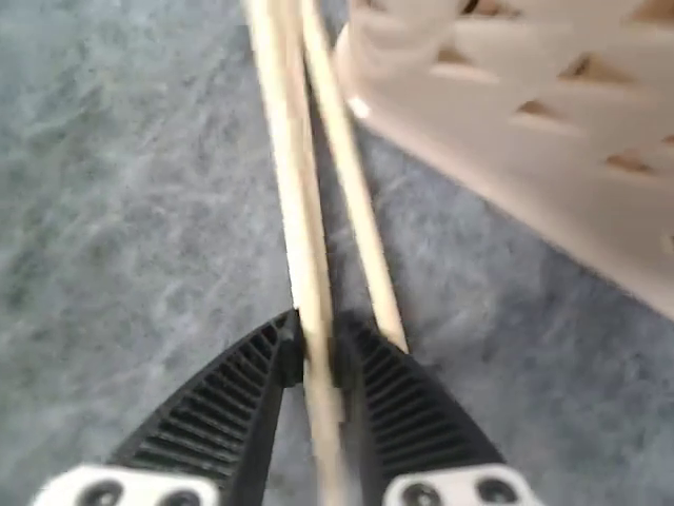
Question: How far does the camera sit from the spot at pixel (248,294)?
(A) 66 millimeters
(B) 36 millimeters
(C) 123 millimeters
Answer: C

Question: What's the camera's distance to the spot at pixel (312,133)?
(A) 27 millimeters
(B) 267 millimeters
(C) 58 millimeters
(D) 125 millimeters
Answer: D

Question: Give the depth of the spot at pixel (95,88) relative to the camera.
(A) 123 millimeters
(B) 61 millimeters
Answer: A

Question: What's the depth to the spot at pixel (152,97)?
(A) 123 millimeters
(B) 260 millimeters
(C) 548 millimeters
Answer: A

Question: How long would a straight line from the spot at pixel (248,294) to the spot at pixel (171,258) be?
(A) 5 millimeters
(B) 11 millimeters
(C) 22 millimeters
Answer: C

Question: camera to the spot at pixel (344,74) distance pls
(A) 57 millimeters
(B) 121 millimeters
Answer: B

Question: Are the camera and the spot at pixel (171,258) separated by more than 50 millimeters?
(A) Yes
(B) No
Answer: A

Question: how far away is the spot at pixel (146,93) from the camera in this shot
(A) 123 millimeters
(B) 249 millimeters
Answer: A

